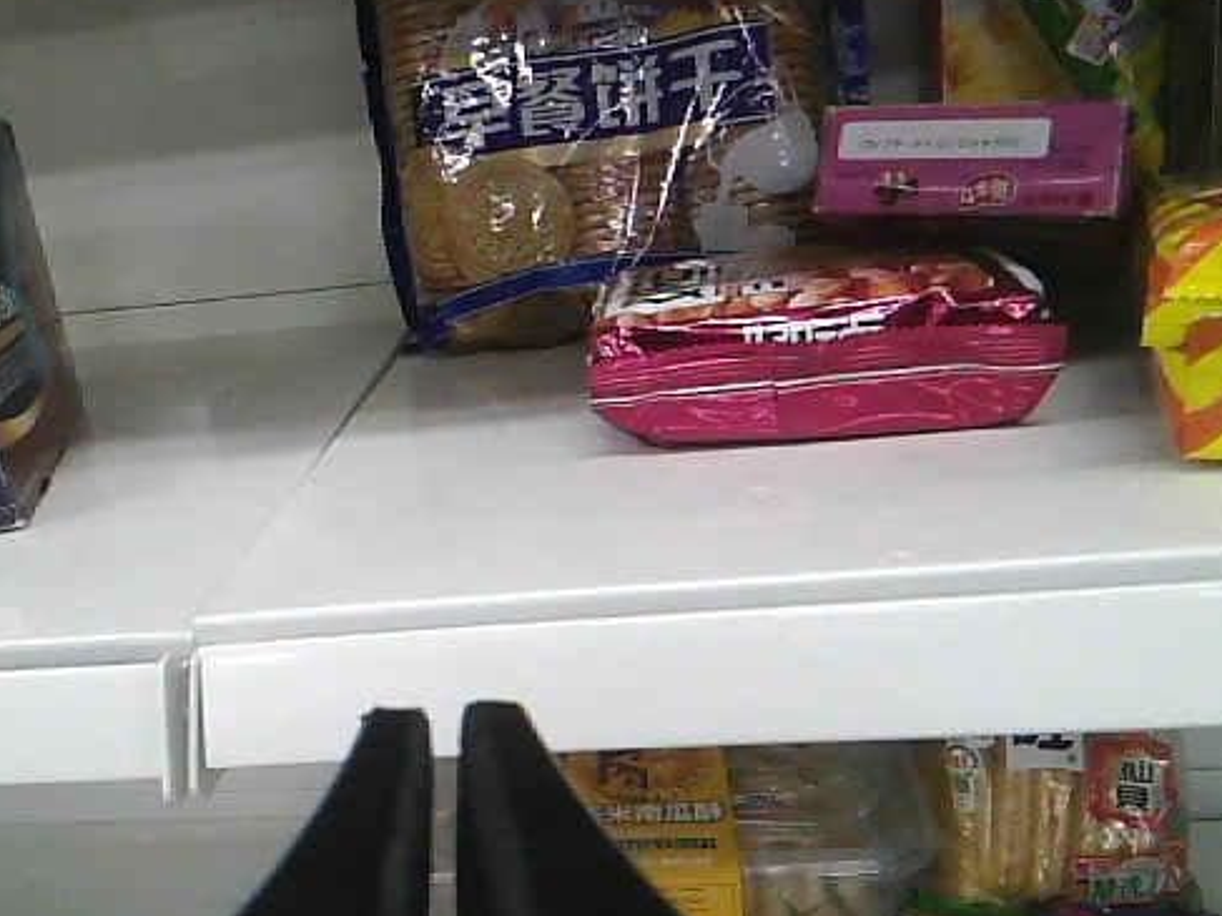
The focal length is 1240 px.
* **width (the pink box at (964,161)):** 3.3 cm
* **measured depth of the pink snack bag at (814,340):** 33.6 cm
